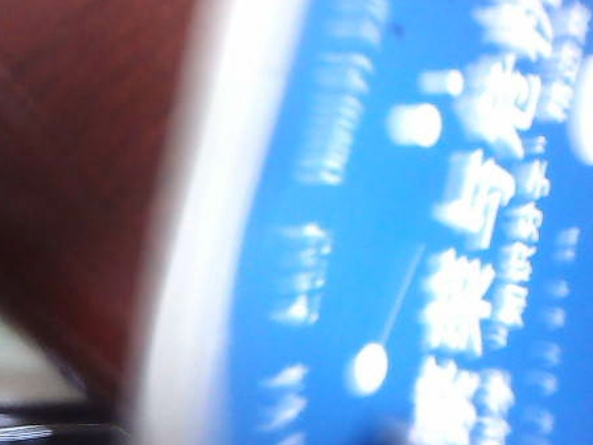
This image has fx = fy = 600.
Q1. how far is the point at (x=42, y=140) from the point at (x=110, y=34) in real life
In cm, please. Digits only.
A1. 2.1

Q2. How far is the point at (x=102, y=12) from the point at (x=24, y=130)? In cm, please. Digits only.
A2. 2.4

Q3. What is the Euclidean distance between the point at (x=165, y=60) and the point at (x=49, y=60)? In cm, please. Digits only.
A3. 2.0

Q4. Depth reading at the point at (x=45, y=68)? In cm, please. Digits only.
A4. 9.8

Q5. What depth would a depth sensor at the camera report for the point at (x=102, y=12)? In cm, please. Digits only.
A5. 10.3

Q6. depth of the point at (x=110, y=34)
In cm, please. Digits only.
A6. 10.4

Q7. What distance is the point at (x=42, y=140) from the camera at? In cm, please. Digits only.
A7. 9.9

